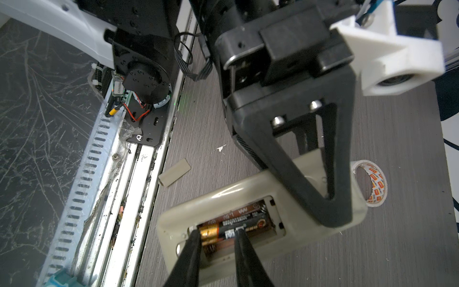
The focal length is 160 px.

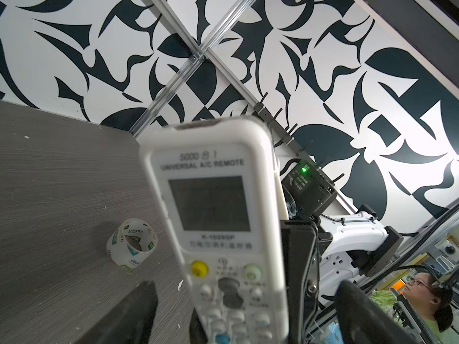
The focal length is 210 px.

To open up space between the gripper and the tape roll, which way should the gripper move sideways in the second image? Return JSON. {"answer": "right"}
